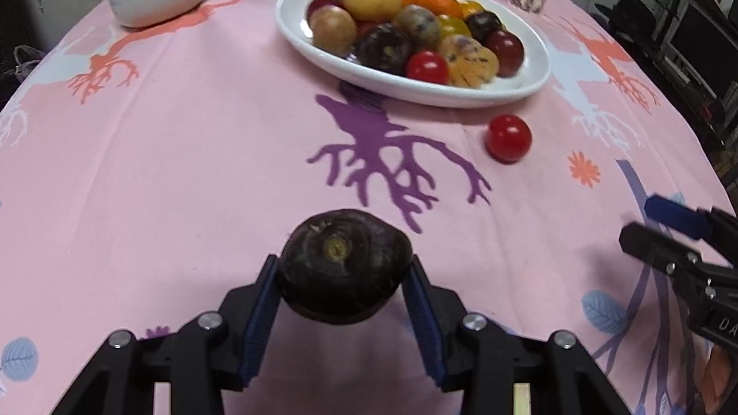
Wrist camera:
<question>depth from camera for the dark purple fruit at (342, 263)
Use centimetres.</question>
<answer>About 10.4 centimetres.</answer>
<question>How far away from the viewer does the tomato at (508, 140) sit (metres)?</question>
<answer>That's 0.180 metres.</answer>
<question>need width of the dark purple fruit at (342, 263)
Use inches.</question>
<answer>1.6 inches, roughly.</answer>
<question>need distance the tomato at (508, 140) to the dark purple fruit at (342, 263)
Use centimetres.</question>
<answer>About 14.1 centimetres apart.</answer>
